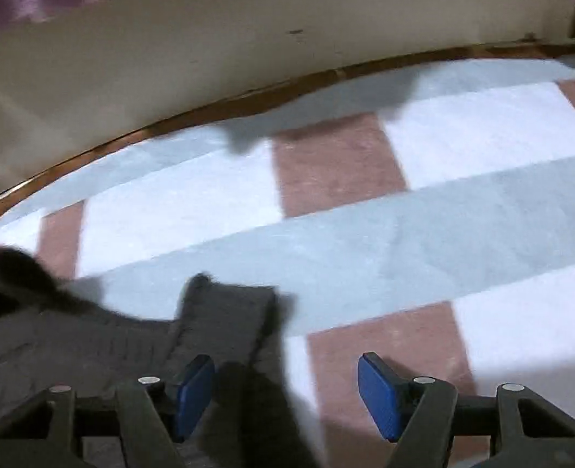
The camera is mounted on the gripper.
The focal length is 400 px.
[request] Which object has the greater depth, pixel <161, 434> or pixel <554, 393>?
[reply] pixel <554, 393>
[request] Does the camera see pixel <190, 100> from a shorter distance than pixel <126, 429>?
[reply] no
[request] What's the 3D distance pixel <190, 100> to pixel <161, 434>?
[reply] 0.224 meters
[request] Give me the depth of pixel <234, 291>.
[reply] 0.181 meters
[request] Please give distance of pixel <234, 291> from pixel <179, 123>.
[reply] 0.141 meters
